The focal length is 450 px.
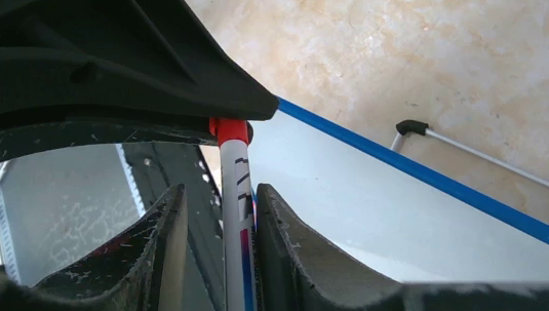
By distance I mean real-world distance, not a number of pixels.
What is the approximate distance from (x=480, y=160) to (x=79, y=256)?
0.555 m

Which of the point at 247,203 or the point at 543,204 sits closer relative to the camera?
the point at 247,203

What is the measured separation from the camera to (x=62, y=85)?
0.373 feet

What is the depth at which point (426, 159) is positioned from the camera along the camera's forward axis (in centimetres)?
38.7

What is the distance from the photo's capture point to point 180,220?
11.3 cm

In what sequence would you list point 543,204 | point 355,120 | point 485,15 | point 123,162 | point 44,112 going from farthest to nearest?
point 123,162 → point 355,120 → point 485,15 → point 543,204 → point 44,112

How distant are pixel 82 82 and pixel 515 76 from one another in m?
0.335

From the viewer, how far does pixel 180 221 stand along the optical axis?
4.47 inches

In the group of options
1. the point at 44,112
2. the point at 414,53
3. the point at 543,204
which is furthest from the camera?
the point at 414,53

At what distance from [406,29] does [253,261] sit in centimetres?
33.1

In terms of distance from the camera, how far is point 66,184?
68.2cm

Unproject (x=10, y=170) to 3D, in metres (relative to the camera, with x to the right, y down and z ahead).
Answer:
(-0.495, 0.030, 0.790)

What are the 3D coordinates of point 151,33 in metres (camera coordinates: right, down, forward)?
(-0.042, -0.041, 0.145)

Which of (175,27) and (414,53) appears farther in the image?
(414,53)

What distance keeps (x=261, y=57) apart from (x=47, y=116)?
1.249 feet

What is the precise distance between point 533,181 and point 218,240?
1.025 feet

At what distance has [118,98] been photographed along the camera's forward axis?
130 mm

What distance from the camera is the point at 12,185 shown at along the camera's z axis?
78.0 centimetres

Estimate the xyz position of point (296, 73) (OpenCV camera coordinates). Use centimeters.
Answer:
(2.1, -8.6, 46.2)

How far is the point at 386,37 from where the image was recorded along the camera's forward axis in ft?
1.345

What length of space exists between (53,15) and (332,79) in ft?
1.119

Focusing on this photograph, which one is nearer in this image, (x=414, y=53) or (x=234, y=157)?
(x=234, y=157)

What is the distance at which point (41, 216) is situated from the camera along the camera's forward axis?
718mm
